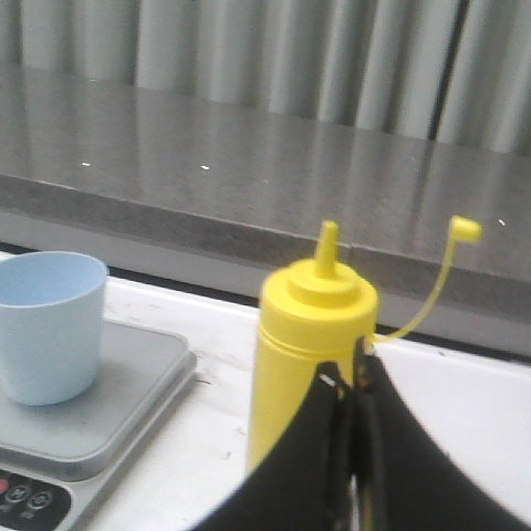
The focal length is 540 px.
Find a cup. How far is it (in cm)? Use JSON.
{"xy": [45, 323], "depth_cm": 31.8}
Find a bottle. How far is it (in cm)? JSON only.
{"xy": [294, 365], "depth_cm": 28.6}
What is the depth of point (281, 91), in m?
1.104
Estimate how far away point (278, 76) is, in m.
1.092
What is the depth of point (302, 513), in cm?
6.4
